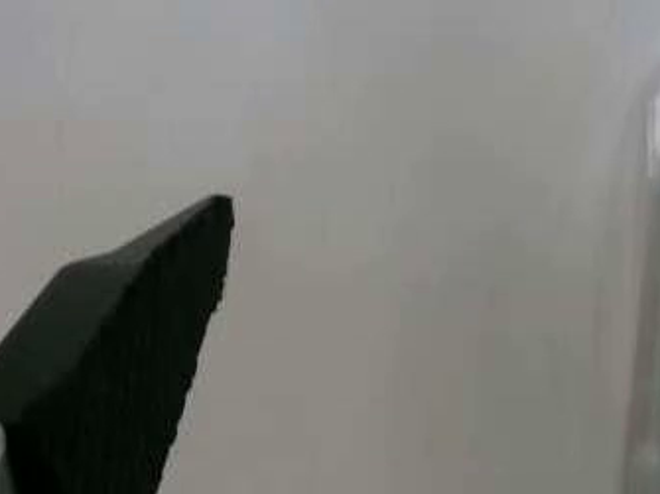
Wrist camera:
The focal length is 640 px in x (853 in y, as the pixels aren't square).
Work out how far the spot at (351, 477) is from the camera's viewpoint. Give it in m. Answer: Approx. 0.55 m
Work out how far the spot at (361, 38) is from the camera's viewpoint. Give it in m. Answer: Approx. 0.48 m
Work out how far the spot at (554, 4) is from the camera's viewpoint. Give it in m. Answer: Approx. 0.44 m
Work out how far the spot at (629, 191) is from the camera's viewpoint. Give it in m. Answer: Approx. 0.44 m
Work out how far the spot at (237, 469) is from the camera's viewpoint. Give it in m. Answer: Approx. 0.58 m
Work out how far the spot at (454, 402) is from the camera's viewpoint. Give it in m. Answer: Approx. 0.51 m
